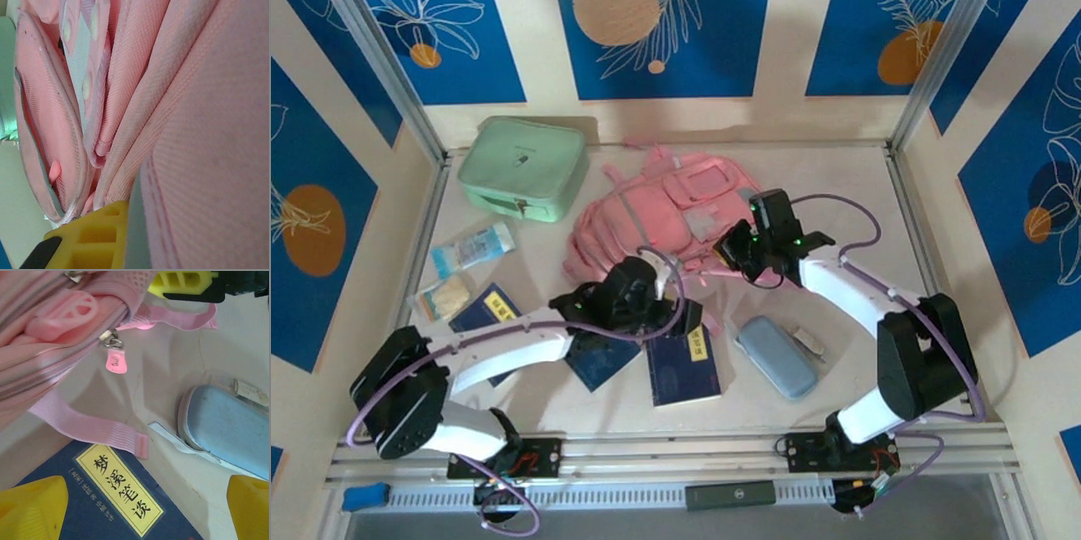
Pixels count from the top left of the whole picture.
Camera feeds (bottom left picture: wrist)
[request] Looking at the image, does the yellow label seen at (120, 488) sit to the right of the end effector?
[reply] no
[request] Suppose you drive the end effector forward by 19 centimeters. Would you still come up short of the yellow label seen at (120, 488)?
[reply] no
